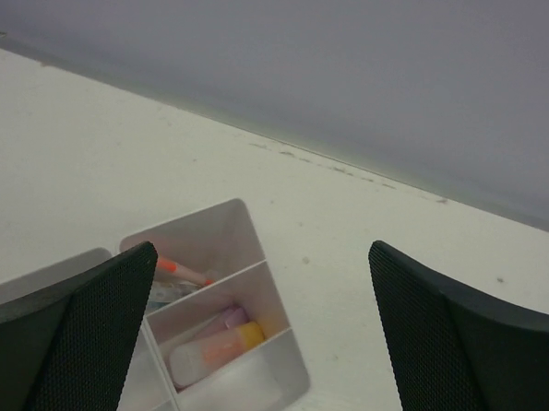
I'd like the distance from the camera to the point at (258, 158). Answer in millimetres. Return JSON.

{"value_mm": 465}

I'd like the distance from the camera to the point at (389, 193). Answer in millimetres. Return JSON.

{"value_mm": 491}

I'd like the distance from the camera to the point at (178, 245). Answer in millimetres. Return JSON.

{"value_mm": 269}

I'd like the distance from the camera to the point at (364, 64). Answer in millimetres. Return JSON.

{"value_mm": 408}

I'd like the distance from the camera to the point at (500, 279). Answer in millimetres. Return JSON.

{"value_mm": 460}

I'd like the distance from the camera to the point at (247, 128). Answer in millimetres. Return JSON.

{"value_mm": 491}

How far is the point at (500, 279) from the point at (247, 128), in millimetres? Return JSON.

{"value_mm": 388}

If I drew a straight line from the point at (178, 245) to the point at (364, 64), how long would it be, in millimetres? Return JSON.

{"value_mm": 294}

